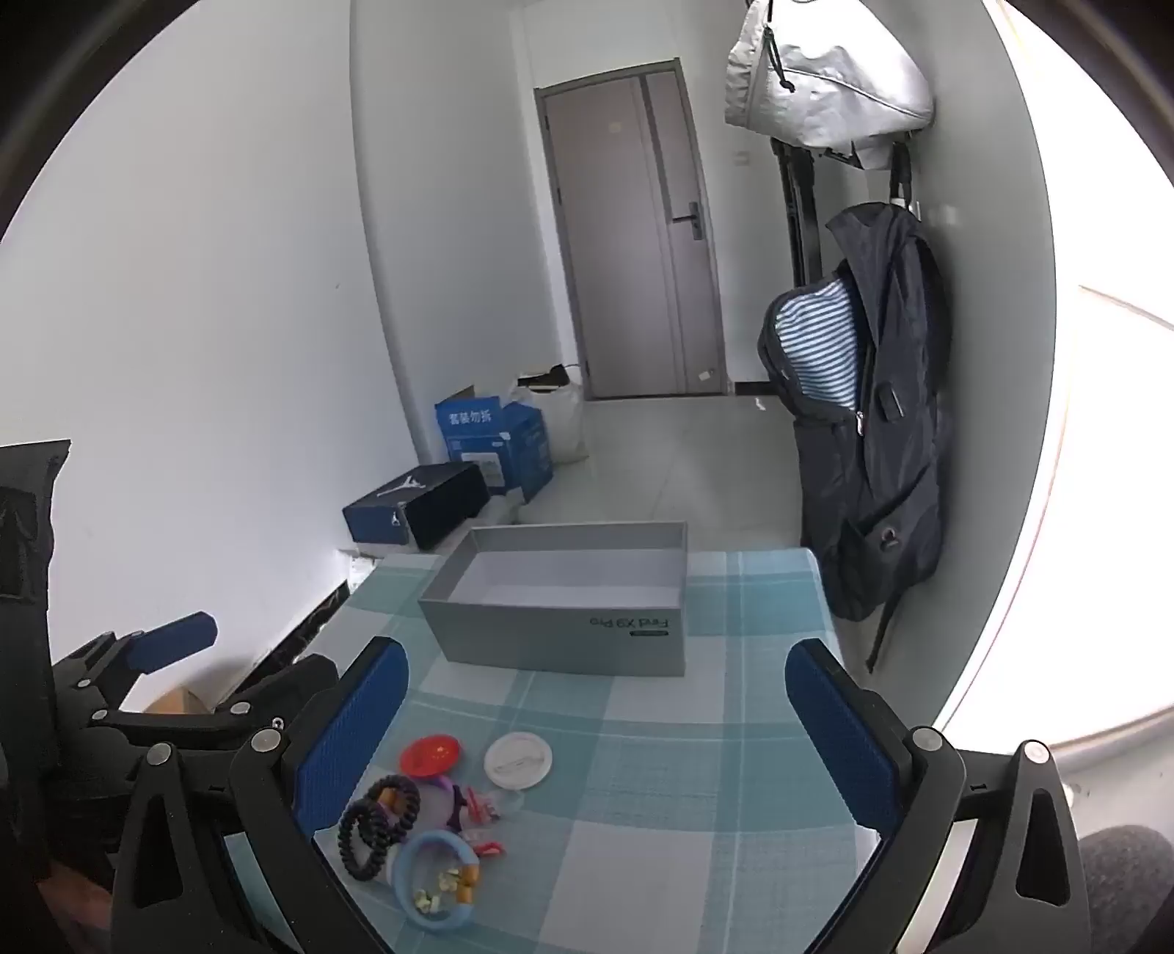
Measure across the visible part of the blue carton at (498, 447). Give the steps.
Actual span ≈ 39.9 cm
Opposite edges: (442, 435), (550, 458)
Span in the image = √((550 − 442)² + (458 − 435)²) = 110 px
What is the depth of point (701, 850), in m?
0.177
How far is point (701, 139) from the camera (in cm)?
174.4
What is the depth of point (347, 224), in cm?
98.7
